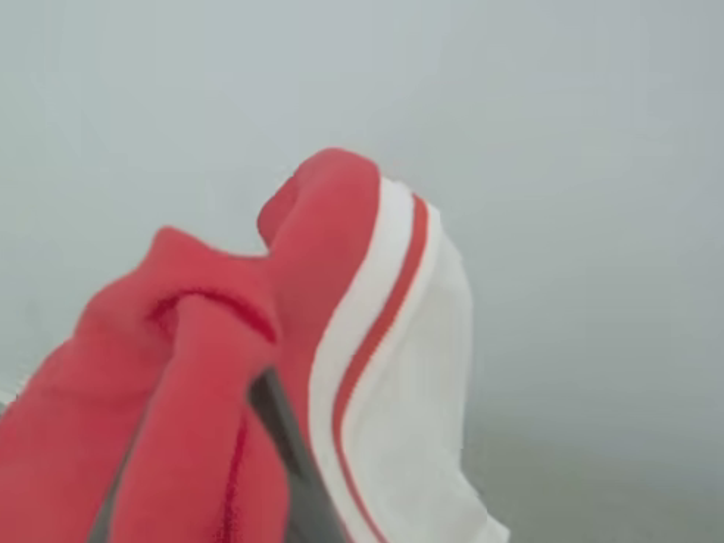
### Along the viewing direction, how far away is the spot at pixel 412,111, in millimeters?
around 439 millimeters

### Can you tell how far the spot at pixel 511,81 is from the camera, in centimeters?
around 42 centimeters

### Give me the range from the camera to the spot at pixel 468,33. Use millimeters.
around 416 millimeters

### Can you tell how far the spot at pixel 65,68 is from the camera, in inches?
around 19 inches

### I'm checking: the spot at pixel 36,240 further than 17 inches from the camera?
yes

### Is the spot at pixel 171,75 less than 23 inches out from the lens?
yes

